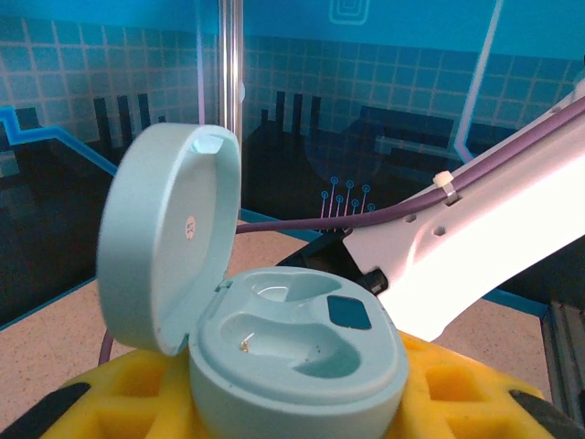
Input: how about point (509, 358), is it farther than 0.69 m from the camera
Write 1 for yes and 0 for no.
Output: 0
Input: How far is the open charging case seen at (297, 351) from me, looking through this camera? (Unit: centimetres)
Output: 6 cm or so.
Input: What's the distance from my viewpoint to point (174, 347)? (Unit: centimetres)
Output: The depth is 6 cm.
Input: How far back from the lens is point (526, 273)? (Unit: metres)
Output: Roughly 0.65 m.
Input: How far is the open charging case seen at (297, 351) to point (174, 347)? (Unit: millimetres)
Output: Best guess: 22 mm.
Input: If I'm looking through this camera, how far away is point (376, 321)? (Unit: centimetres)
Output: That's 7 cm.
